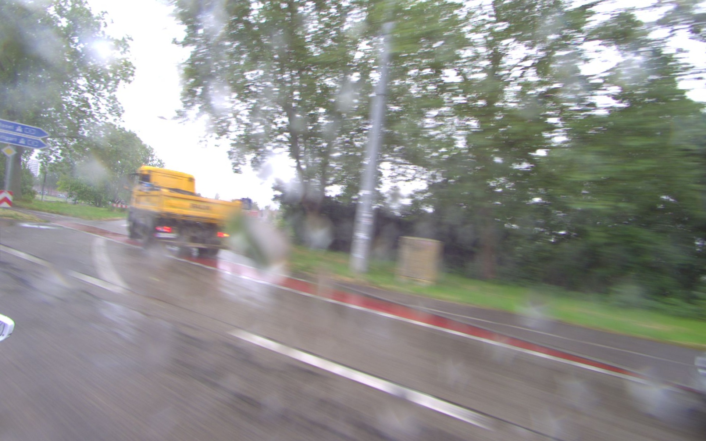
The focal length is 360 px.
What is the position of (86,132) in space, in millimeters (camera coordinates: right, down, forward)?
(-25158, -8846, 34014)

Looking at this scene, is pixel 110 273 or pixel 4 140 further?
pixel 4 140

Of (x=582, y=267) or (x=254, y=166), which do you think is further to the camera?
(x=254, y=166)

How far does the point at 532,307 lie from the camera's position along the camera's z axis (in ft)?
30.2

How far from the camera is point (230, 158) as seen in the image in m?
20.7

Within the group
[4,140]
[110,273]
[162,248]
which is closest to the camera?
[110,273]

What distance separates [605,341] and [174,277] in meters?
9.20

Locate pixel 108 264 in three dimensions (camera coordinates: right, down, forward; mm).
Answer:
(-5810, 778, 8560)

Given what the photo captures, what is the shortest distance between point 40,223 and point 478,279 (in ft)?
65.2

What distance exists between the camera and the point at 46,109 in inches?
940

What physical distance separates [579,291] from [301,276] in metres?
11.6

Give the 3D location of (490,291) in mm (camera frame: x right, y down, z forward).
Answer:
(4310, 1889, 11537)

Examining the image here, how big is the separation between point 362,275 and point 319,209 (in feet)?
37.3

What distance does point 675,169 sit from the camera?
1107cm

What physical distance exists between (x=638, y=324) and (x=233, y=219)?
1159cm

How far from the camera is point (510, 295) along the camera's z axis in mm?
11149

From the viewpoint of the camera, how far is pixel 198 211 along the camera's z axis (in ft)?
37.1

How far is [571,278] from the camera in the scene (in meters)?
14.9

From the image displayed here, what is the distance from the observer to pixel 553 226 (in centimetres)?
2478

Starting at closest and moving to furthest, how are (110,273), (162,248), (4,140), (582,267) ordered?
(110,273)
(162,248)
(582,267)
(4,140)

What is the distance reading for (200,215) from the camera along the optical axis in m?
11.3

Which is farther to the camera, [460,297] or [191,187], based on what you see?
[191,187]

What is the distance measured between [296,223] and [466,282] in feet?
49.9
